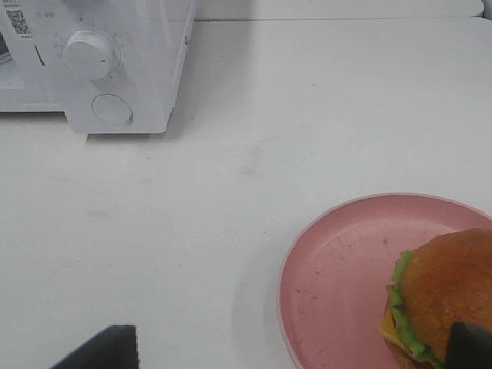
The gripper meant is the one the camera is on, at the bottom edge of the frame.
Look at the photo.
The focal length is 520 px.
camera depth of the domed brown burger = 0.299 meters
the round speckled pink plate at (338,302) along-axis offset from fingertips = 0.249 meters
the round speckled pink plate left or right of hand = right
